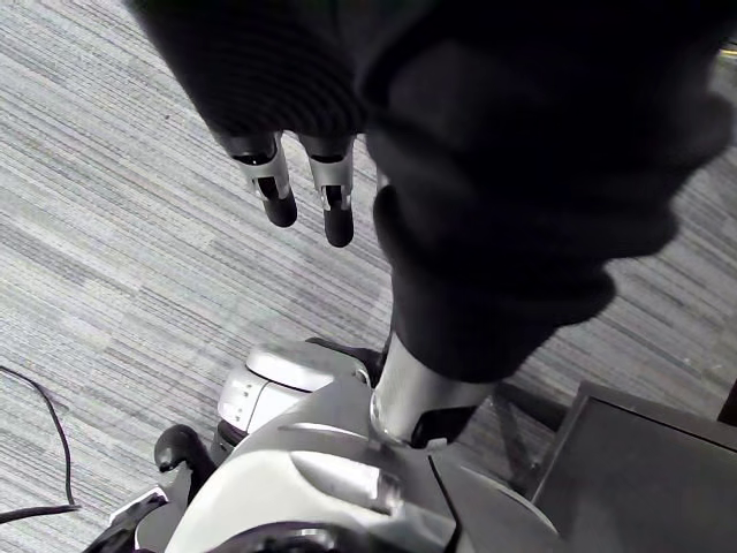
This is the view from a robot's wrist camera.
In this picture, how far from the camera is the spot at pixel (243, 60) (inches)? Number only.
2.9
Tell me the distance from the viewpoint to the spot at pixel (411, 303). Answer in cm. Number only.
7.5
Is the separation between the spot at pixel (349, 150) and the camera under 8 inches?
yes
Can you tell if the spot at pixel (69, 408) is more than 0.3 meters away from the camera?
yes
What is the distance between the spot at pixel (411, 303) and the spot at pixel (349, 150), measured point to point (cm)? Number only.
9.6
